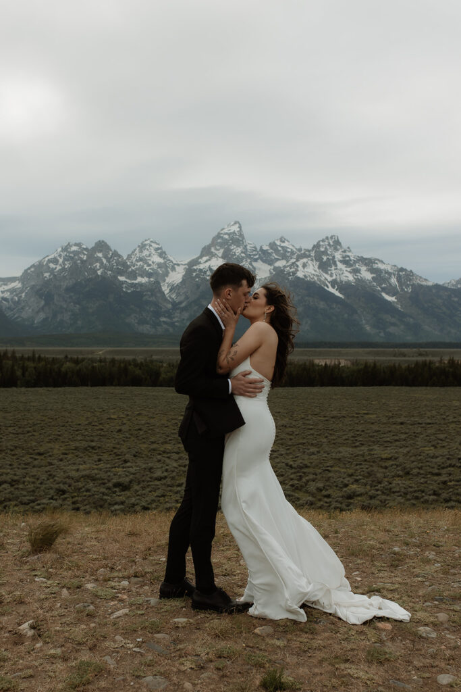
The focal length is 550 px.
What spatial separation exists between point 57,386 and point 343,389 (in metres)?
32.2

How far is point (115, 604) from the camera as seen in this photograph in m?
5.12

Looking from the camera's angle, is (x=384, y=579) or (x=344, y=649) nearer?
(x=344, y=649)

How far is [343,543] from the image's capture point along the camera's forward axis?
24.9 ft

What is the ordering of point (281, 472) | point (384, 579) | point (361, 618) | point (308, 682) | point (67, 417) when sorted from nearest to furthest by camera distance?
point (308, 682), point (361, 618), point (384, 579), point (281, 472), point (67, 417)

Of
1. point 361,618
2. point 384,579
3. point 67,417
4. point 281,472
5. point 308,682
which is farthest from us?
point 67,417

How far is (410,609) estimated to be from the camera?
16.7 feet

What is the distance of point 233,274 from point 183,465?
14677mm

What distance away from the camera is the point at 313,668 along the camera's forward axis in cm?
392

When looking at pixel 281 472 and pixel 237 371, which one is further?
pixel 281 472

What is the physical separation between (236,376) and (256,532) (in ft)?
4.42

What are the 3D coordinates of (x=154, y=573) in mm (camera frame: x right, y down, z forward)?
(-829, 2490, 6082)

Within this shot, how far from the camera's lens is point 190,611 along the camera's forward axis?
493 centimetres

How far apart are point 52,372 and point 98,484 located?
51.9 metres

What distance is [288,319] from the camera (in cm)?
519

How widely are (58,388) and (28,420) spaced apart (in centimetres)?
2980

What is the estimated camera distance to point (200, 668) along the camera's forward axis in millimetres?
3902

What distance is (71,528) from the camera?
823 cm

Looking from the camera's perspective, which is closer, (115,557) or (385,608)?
(385,608)

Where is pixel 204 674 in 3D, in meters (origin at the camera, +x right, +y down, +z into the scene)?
(-0.18, 2.25, 3.80)

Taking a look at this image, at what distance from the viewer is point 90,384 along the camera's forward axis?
6531cm

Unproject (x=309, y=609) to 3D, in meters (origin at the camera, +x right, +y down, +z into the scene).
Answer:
(0.71, 2.36, 4.98)

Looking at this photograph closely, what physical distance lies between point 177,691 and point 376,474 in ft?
46.9
